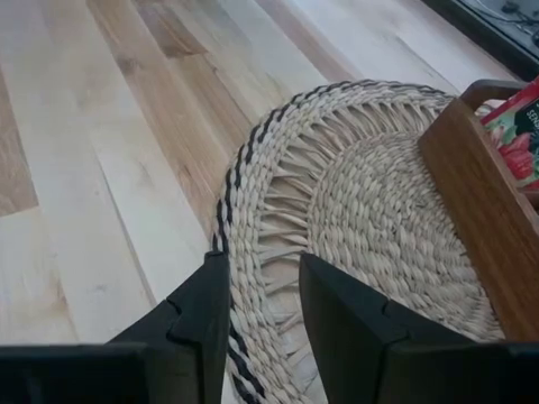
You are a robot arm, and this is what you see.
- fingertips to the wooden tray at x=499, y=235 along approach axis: 4.2 inches.
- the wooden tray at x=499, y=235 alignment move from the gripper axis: Right by 6.1 inches / down by 1.6 inches.
